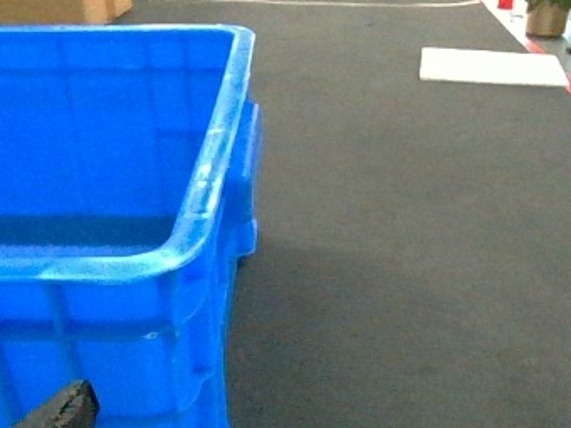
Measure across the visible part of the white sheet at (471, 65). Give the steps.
Physical size ≈ 21.5 cm
Endpoints: (420, 63), (562, 71)
Apparent size = √((562 − 420)² + (71 − 63)²) = 142 px
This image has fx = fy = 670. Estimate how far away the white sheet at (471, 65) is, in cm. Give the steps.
Depth = focal length × physical size ÷ apparent size = 670 × 21.5 ÷ 142 = 101.4 cm
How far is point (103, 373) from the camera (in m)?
0.258
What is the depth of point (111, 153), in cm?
54.0
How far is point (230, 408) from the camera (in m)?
0.403
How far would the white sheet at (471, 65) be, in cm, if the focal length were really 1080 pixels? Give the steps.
Depth = focal length × physical size ÷ apparent size = 1080 × 21.5 ÷ 142 = 163.5 cm
